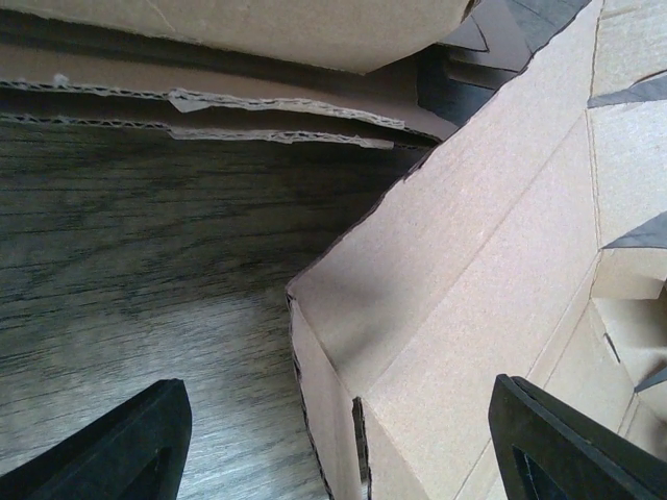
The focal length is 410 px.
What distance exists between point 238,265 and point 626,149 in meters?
0.193

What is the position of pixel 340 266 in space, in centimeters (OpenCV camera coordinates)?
(0.1, 0.3, 9.1)

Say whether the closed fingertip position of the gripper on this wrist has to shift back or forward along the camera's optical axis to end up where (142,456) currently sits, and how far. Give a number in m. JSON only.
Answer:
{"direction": "back", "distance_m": 0.022}

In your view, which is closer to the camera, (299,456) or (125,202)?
(125,202)

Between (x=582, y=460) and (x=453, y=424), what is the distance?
0.340ft

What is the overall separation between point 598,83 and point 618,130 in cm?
2.7

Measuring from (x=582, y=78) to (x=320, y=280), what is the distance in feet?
0.513

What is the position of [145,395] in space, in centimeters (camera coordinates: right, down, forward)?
(-3.8, 2.8, 8.1)

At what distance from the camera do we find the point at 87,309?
0.119m

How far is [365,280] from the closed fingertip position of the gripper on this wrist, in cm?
2.9

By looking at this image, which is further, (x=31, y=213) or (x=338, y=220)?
(x=338, y=220)

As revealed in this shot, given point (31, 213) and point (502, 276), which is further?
point (502, 276)

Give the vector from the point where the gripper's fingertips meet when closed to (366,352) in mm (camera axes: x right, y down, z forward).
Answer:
(7, -8, 14)

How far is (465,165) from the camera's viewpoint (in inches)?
4.61

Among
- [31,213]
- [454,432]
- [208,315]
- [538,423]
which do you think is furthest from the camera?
[454,432]

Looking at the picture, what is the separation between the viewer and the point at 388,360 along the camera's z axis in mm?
118

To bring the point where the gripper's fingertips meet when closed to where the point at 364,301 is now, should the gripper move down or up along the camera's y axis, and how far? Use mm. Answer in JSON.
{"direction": "up", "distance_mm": 23}

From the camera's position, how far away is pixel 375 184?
17.8 cm

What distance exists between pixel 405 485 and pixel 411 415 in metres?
0.027

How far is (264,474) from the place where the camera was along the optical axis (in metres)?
0.146

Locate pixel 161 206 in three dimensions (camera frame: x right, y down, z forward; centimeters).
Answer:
(-5.7, -1.5, 13.0)

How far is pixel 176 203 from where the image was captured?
5.24 inches

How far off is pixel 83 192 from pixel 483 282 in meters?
0.135

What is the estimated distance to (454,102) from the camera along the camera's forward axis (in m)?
0.191

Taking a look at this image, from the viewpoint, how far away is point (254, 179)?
0.148 meters

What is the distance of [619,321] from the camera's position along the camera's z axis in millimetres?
281

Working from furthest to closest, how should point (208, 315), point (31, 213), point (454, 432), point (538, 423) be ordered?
point (454, 432) → point (208, 315) → point (31, 213) → point (538, 423)
